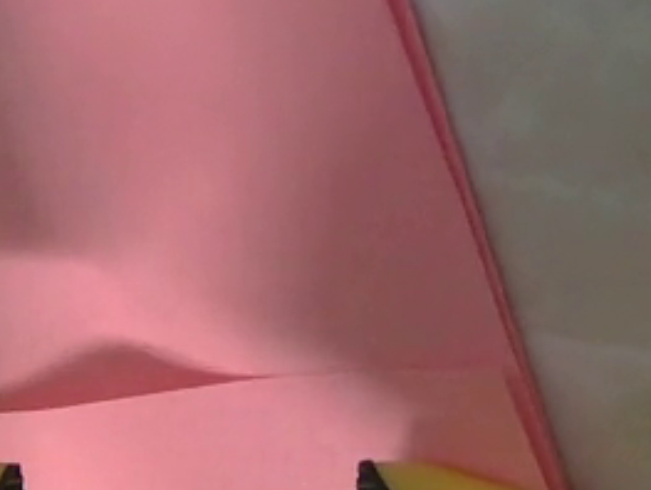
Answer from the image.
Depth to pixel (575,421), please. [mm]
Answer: Approximately 88 mm.
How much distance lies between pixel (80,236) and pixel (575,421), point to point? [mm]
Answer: Approximately 78 mm.
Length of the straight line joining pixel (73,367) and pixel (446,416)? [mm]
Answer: About 72 mm apart.
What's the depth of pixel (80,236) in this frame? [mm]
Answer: Somewhere near 140 mm.
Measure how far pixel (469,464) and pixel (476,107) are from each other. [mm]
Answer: It comes to 33 mm.
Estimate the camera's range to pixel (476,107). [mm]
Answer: It's about 88 mm away.
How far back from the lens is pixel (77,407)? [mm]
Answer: Its depth is about 149 mm.
